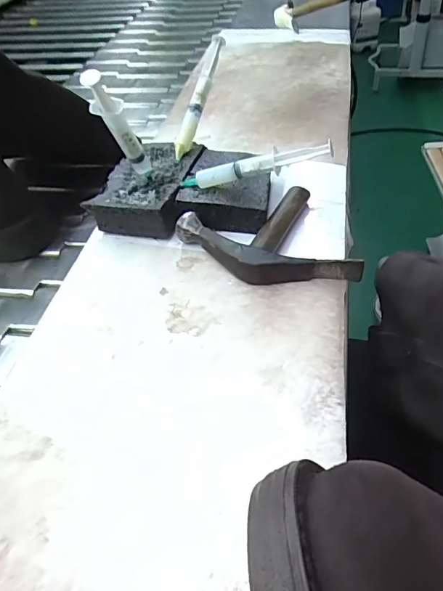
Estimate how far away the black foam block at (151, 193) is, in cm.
46.6
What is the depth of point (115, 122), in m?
0.387
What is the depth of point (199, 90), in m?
0.476
